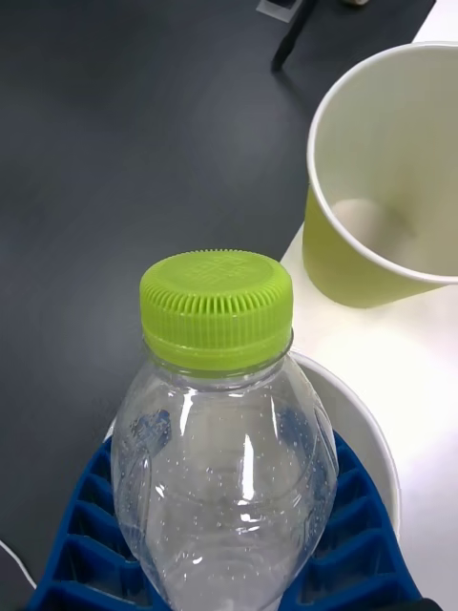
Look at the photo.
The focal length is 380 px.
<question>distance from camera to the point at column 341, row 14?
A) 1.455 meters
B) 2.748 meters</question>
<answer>A)</answer>
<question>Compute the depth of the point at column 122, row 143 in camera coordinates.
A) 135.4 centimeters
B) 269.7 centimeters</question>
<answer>A)</answer>
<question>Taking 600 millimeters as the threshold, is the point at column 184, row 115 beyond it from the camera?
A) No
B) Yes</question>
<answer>B)</answer>
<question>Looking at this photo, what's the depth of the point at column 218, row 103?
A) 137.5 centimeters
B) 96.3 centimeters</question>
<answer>A)</answer>
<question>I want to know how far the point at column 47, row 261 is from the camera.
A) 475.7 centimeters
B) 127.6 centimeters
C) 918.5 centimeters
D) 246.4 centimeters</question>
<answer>B)</answer>
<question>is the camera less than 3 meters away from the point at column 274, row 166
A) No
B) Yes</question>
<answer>B)</answer>
